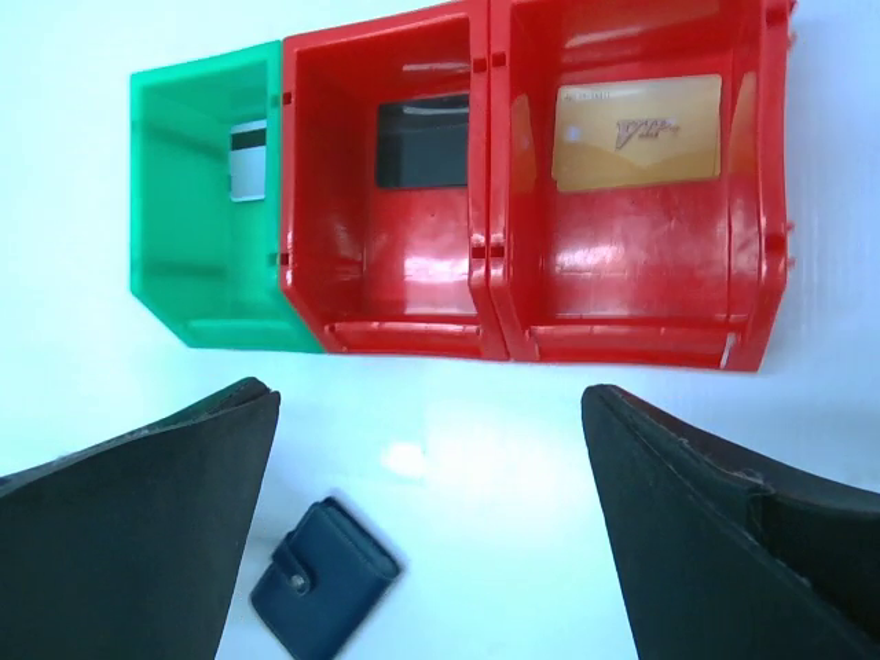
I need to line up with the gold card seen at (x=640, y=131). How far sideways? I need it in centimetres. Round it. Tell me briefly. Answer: Something like 11 centimeters to the right.
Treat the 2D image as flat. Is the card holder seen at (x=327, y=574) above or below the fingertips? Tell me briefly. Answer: The card holder seen at (x=327, y=574) appears below the fingertips in the 2D image.
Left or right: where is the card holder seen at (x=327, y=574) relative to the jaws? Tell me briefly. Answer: For the card holder seen at (x=327, y=574), it's left.
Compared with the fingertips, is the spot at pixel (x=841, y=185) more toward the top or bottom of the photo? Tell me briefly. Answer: The spot at pixel (x=841, y=185) is closer to the top edge than the fingertips.
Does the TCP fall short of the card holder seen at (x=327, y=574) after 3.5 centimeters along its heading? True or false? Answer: False.
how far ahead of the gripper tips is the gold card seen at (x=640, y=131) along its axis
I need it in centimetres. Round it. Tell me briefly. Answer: About 20 centimeters.
